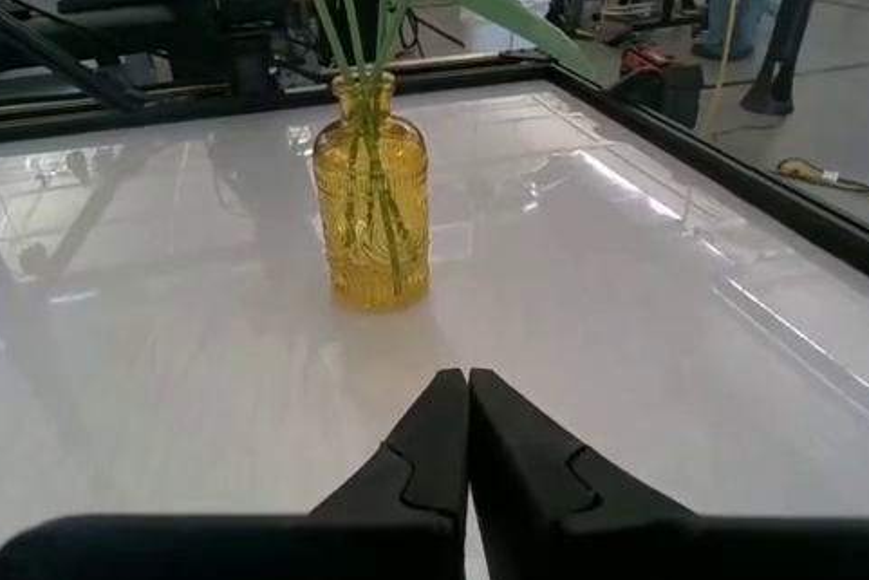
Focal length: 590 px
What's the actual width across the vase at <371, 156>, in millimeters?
about 61 millimeters
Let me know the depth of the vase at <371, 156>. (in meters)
about 0.311 meters
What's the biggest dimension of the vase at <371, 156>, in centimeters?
about 12.4 centimeters
